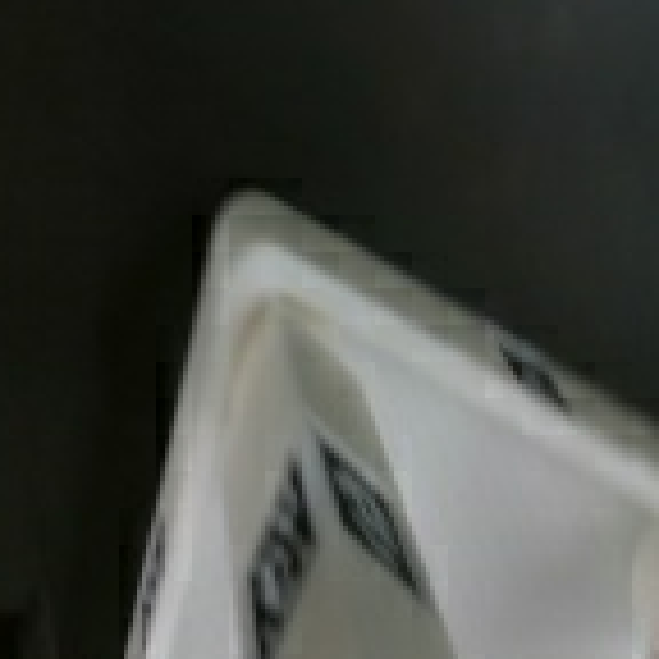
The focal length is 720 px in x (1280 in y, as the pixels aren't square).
Roughly how far is the surface at (299, 601) from the leg at (363, 510) in the actual scene? Tell me briefly.
Around 0.019 metres.
Report the depth value at the surface at (633, 331). Tell me briefly.
Around 0.262 metres.
From the camera, how far is the leg at (363, 510)? Tell me briefly.
0.155 metres, roughly.
For this image, determine the depth of the surface at (336, 533). Tell me briefly.
Maybe 0.142 metres.
